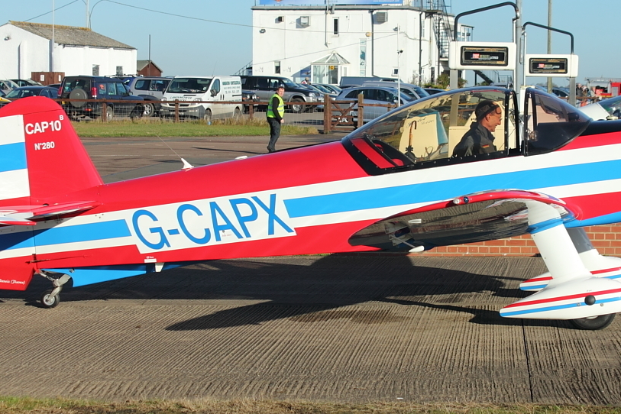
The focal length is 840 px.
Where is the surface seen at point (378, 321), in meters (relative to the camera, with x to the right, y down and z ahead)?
(0.62, 1.04, 7.59)

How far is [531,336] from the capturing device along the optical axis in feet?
22.6

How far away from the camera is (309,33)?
240 ft

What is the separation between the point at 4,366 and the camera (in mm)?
6548

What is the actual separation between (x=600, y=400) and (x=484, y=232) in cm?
182

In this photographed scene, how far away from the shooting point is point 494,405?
5212 millimetres

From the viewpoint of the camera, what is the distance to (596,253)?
7.39 m

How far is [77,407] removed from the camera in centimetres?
547

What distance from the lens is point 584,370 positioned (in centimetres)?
590

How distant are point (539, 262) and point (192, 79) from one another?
32319 mm

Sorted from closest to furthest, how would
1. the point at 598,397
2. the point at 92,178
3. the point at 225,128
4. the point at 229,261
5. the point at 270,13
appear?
1. the point at 598,397
2. the point at 92,178
3. the point at 229,261
4. the point at 225,128
5. the point at 270,13

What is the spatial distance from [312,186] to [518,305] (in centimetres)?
202

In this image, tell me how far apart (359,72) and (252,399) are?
67.6 m

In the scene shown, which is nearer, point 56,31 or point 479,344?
point 479,344

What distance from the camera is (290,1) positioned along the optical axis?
7398 cm

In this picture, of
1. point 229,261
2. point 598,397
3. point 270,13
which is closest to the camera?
point 598,397

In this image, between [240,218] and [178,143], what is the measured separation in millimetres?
19665

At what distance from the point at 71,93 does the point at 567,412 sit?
37887 millimetres

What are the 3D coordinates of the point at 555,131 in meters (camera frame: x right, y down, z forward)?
(2.08, -0.64, 6.98)

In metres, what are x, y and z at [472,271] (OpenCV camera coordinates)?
(1.85, 0.74, 9.48)

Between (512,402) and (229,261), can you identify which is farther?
(229,261)

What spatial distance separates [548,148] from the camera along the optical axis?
6.96m
